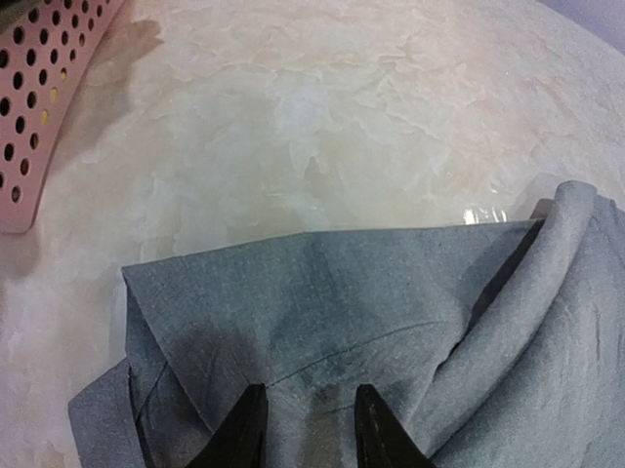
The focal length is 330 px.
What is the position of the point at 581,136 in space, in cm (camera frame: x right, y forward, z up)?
(25.3, 23.0, 8.6)

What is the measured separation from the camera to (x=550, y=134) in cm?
21.9

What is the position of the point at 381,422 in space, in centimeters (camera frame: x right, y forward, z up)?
(1.7, 7.0, -4.7)

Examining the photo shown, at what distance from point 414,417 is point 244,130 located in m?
0.161

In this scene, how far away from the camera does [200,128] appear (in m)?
0.167

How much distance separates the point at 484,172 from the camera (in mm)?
190

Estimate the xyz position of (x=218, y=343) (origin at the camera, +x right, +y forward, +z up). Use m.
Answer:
(-0.034, 0.116, -0.043)

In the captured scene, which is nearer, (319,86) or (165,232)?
(165,232)

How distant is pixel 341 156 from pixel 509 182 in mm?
117

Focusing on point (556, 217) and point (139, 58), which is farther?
point (139, 58)

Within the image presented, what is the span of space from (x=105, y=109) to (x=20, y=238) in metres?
0.089

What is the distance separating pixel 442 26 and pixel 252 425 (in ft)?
1.000

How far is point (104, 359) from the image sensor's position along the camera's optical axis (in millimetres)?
125

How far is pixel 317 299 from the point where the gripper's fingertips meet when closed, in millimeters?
45

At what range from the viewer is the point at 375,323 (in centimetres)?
12.3

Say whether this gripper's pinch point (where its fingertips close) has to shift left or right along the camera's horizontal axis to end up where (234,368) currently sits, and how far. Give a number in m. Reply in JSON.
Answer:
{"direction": "left", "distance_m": 0.028}

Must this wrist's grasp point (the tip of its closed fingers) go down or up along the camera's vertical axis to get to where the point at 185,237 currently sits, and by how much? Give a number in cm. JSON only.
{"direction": "up", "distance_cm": 4.9}

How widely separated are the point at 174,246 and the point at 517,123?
249 millimetres

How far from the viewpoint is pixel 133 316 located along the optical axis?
0.118m

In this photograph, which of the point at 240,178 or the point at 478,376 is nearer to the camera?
the point at 478,376

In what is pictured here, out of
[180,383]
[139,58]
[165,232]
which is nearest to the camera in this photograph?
[180,383]

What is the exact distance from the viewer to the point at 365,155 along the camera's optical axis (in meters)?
0.178

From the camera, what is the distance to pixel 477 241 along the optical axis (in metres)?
0.167

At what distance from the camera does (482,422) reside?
0.113 m

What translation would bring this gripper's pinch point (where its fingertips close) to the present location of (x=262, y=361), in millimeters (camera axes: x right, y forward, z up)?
(-18, 25, 3)

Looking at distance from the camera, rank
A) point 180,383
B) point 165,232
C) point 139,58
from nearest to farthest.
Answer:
point 180,383 < point 165,232 < point 139,58

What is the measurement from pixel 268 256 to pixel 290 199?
3.9cm
